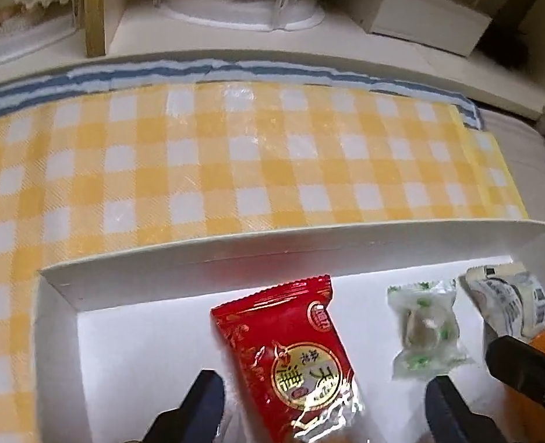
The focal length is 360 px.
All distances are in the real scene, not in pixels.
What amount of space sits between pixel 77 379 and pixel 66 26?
28.7 centimetres

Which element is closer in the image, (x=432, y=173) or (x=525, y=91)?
(x=432, y=173)

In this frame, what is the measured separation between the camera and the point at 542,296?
20.3 cm

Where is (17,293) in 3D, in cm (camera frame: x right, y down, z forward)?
(-12.1, 2.6, 14.1)

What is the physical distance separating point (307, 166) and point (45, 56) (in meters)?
0.22

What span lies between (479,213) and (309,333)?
6.44 inches

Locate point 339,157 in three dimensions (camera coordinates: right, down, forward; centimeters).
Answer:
(3.9, -3.9, 22.0)

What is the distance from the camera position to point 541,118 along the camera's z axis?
39.7cm

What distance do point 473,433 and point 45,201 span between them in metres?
0.20

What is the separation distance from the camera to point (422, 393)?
157 millimetres

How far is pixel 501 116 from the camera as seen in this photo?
367 millimetres

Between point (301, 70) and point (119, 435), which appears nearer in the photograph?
point (119, 435)

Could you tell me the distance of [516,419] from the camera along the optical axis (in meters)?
0.16

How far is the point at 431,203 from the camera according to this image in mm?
225

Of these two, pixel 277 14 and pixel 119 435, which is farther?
pixel 277 14

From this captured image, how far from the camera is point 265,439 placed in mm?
139

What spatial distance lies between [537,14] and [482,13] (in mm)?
307

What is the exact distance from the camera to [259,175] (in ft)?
0.66

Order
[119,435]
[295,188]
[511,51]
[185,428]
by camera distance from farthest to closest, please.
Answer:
[511,51], [295,188], [119,435], [185,428]

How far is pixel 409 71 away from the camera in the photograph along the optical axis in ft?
1.05

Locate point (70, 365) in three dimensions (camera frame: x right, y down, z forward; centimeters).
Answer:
(-8.5, 5.4, 12.8)

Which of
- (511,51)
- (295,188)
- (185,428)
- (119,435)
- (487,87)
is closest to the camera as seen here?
(185,428)
